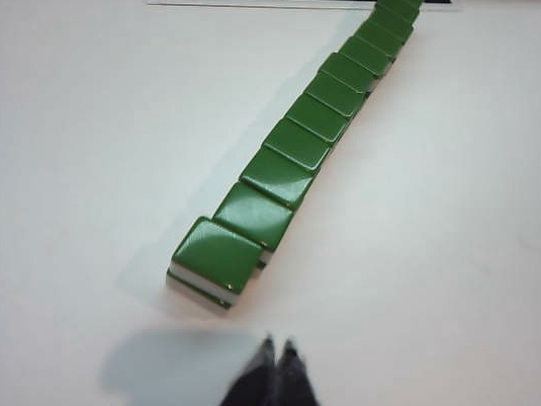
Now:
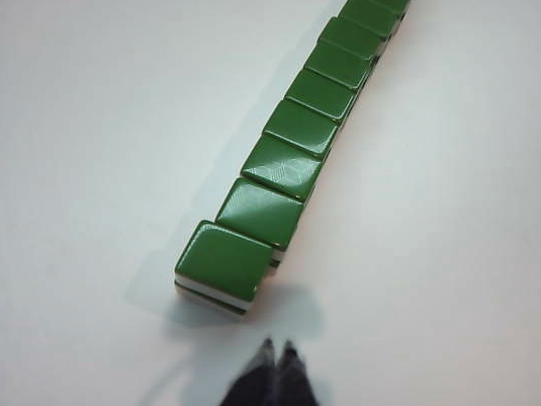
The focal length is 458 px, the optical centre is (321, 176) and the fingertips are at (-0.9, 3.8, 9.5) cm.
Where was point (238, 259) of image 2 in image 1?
[231, 254]
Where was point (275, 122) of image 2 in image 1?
[274, 137]
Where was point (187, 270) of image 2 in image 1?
[184, 259]
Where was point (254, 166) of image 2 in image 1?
[252, 174]
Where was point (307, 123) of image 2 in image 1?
[303, 141]
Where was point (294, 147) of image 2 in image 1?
[290, 161]
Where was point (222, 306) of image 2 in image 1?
[209, 298]
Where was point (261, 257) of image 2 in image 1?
[252, 256]
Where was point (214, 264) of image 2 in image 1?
[210, 257]
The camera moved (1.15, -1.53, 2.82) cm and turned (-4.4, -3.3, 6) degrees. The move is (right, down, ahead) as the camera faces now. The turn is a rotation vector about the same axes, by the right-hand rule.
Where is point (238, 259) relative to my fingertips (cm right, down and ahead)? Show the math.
Same point in image 1: (231, 254)
Lens distortion: small
Corrected for the turn = (231, 254) rotated by (4.4, 3.3, -6) degrees = (266, 225)
Shift in y = 225 - 259 = -34 px
Pixels from centre = 225 - 176 = 49 px
Depth = (focal length × move down - pixels from centre × move ahead) / shift = (458 × (-1.53) - 49 × 2.82) / (-34) = (-700.74 - 138.18) / (-34) = -838.92 / (-34) = 24.7 cm
Right of the camera = (x - centre x) × depth / focal length = (238 - 321) × 24.7 / 458 = -4.5 cm
Down from the camera = (y - centre y) × depth / focal length = (259 - 176) × 24.7 / 458 = 4.5 cm
Offset = (right, down, depth) - fingertips = (-4.5, 4.5, 24.7) - (-0.9, 3.8, 9.5) = (-3.6, 0.7, 15.2) cm
Would closing now pinch that exact spot? no
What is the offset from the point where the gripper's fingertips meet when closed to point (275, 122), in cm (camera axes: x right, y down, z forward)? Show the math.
Same point in image 1: (274, 137)
Lens distortion: small
Corrected for the turn = (274, 137) rotated by (4.4, 3.3, -6) degrees = (295, 105)
Shift in x = 295 - 275 = 20 px
Pixels from centre = 295 - 321 = -26 px
Depth = (focal length × move right - pixels from centre × move ahead) / shift = (458 × 1.15 - (-26) × 2.82) / 20 = (526.7 - (-73.32)) / 20 = 600.02 / 20 = 30.0 cm
Right of the camera = (x - centre x) × depth / focal length = (275 - 321) × 30.0 / 458 = -3.0 cm
Down from the camera = (y - centre y) × depth / focal length = (122 - 176) × 30.0 / 458 = -3.5 cm
Offset = (right, down, depth) - fingertips = (-3.0, -3.5, 30.0) - (-0.9, 3.8, 9.5) = (-2.1, -7.3, 20.5) cm
Would closing now pinch that exact spot? no
